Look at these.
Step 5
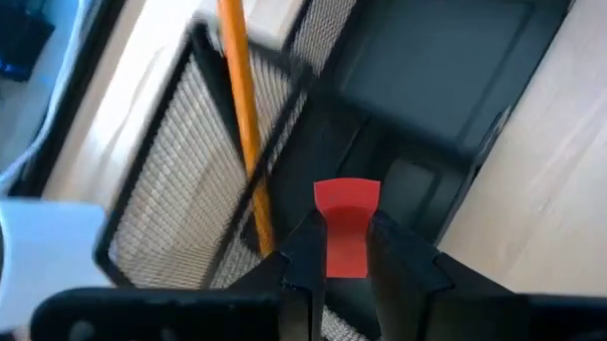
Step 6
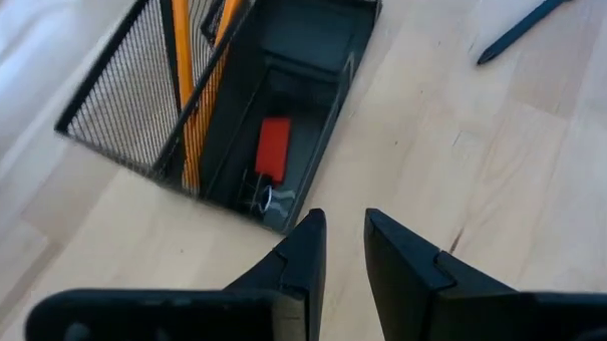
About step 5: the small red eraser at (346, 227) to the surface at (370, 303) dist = 0.023 m
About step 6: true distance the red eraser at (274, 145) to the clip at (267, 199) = 0.039 m
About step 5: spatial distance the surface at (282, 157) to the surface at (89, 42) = 0.242 m
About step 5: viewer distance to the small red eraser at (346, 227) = 0.097 m
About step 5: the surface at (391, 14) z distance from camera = 0.187 m
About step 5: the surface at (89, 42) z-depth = 0.308 m
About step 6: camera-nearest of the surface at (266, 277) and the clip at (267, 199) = the surface at (266, 277)
